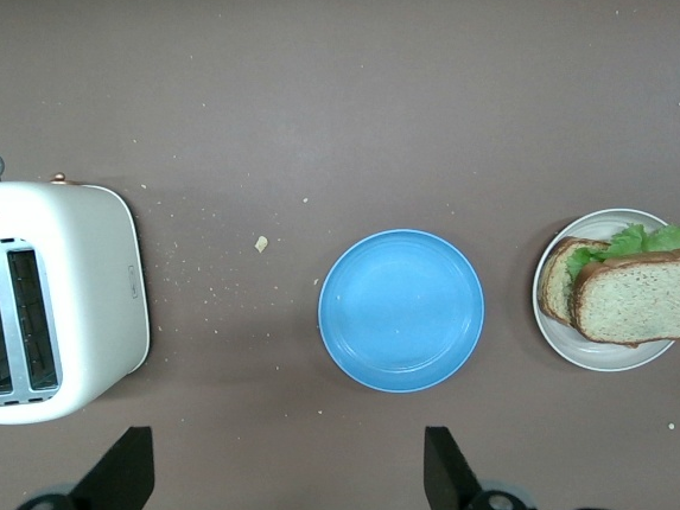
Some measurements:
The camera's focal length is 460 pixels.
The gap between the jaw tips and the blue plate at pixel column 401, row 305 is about 0.415 m.
